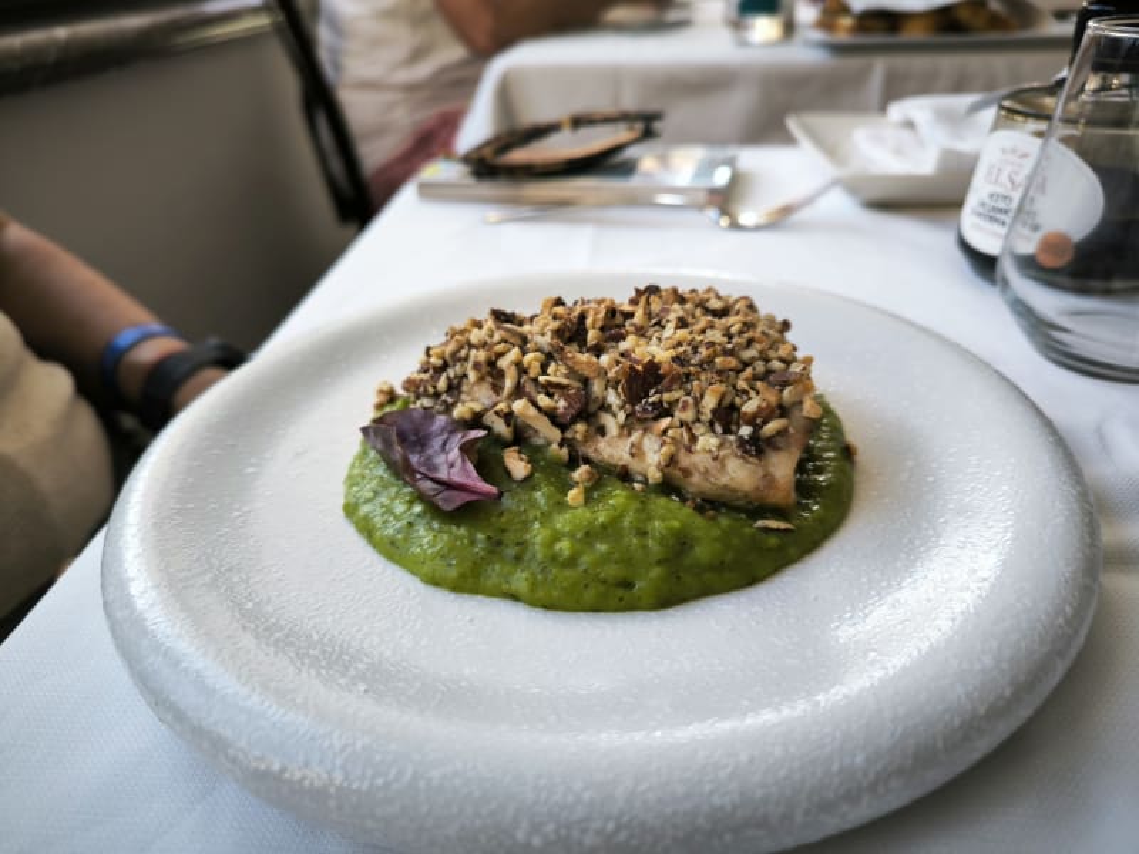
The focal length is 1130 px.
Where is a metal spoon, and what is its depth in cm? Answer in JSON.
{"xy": [714, 211], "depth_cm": 65.4}
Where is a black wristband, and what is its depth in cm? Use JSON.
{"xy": [180, 375], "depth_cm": 59.3}
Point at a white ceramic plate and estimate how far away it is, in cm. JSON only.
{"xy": [864, 177], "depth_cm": 62.1}
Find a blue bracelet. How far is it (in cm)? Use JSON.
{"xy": [121, 349], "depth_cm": 62.0}
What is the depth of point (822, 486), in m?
0.40
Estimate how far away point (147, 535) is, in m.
0.38
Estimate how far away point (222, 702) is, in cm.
33.4
